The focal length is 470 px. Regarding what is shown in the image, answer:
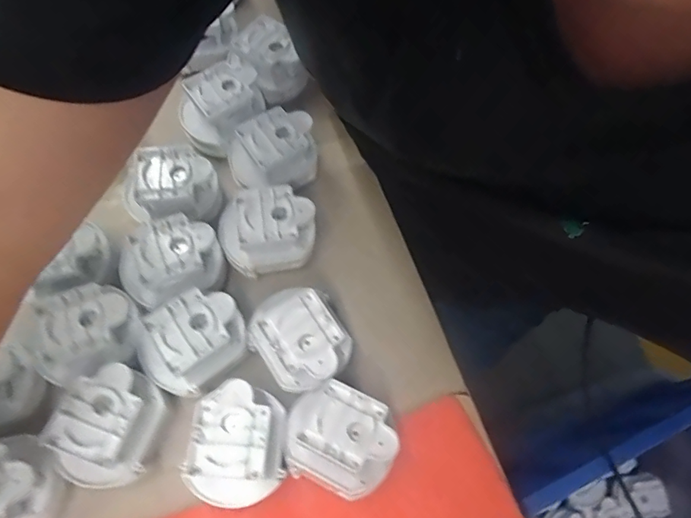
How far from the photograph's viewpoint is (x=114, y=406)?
285mm

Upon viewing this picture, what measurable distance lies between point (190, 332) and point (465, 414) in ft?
0.637

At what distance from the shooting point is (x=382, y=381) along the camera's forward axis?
340 mm

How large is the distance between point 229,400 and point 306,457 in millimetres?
59

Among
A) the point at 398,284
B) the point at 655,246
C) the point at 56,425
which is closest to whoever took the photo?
the point at 655,246

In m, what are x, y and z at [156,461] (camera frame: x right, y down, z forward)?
(-0.124, 0.133, 0.312)

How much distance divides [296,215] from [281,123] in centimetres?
8.1

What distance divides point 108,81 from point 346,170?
25.7 cm

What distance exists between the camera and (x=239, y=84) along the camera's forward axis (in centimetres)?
37.8

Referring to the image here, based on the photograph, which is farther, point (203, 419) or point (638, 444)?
point (638, 444)

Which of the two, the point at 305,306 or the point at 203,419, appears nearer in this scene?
the point at 203,419

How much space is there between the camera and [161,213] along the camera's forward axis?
13.30 inches

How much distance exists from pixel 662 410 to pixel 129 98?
57.9cm

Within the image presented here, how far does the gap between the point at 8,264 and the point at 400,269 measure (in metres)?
0.259

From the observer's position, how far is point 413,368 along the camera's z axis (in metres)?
0.345

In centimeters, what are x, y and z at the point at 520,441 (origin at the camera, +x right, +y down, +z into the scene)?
(18.5, 19.3, 50.4)

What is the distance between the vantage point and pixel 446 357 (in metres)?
0.349

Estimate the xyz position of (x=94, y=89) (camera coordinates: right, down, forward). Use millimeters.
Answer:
(-89, -60, 168)

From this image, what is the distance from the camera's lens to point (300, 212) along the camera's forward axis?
0.342 metres

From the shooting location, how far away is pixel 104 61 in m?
0.166

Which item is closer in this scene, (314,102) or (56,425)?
(56,425)

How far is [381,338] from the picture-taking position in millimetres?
356

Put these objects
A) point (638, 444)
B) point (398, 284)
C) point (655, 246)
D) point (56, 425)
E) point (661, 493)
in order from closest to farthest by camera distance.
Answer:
point (655, 246), point (56, 425), point (398, 284), point (638, 444), point (661, 493)
